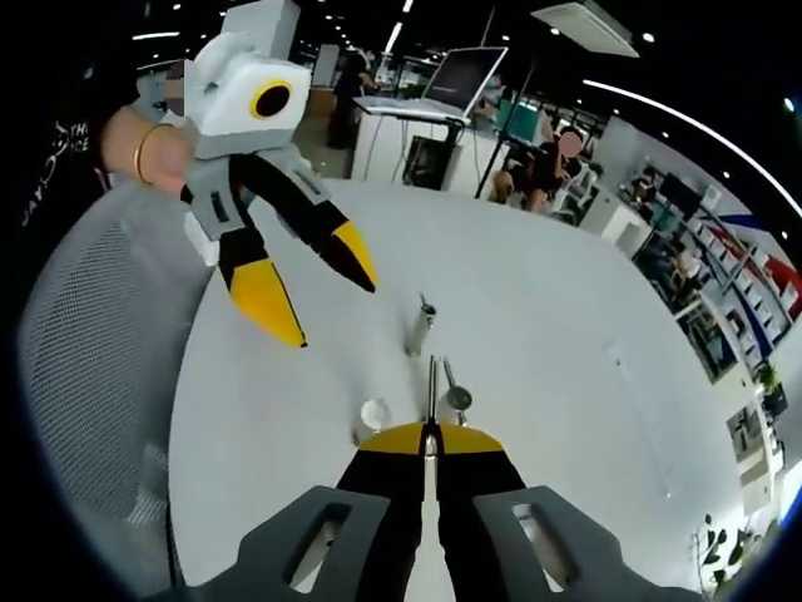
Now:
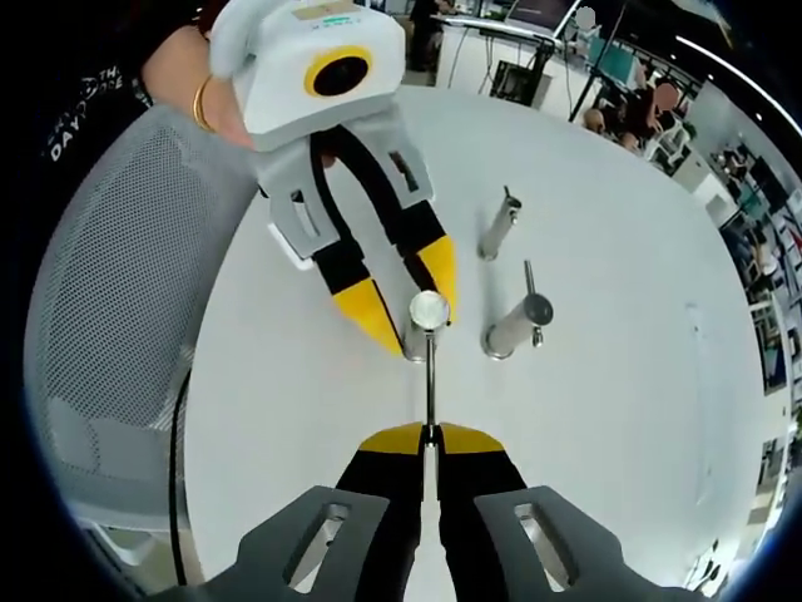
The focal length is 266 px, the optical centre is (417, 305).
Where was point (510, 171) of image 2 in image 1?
[425, 265]
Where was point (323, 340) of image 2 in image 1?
[286, 441]
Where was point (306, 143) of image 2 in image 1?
moved
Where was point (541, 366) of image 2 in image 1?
hidden
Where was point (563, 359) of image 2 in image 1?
[490, 425]
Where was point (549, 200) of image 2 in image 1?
[461, 287]
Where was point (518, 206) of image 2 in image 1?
[433, 312]
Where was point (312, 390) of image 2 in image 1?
[285, 484]
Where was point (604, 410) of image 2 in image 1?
[538, 456]
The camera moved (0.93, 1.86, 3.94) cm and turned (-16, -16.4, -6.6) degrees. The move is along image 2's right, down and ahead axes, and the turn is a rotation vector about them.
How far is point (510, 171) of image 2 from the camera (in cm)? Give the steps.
In image 1: (425, 265)
Lens distortion: too large to triangulate
Depth by eye: about 28.0 cm
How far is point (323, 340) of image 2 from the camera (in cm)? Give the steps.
In image 1: (286, 441)
Lens distortion: too large to triangulate
Depth by eye: about 17.7 cm
